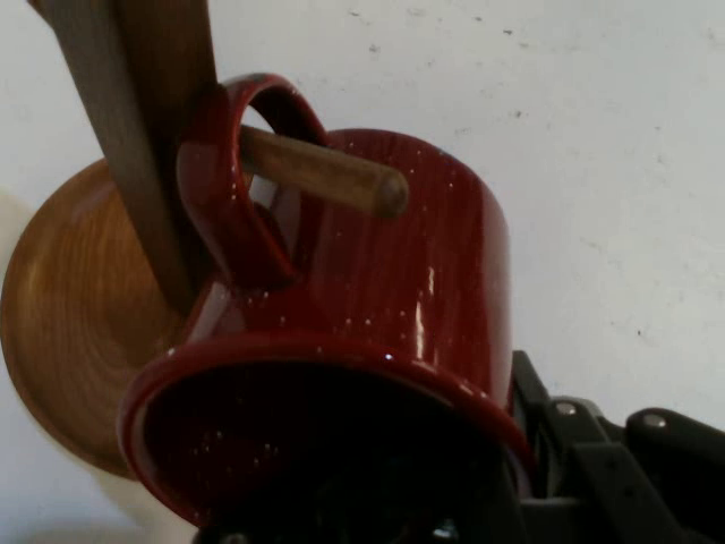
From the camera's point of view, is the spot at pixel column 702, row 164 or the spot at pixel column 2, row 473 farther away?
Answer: The spot at pixel column 702, row 164.
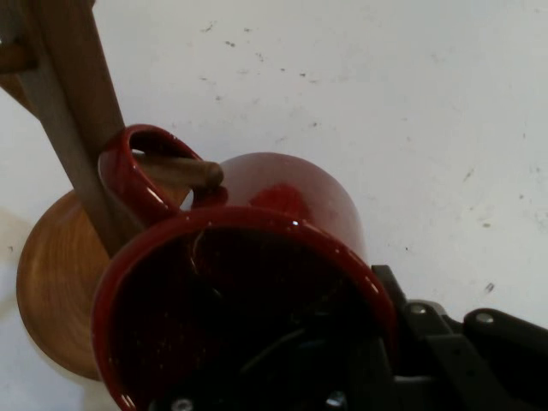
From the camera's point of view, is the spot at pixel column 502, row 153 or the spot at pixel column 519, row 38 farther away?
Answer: The spot at pixel column 519, row 38.
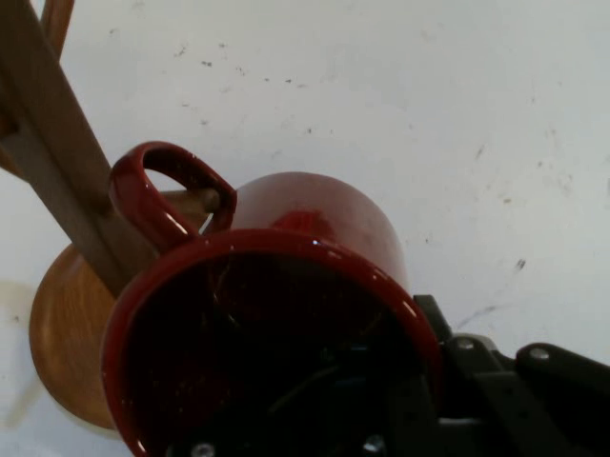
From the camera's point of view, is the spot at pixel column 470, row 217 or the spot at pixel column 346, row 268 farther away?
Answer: The spot at pixel column 470, row 217.
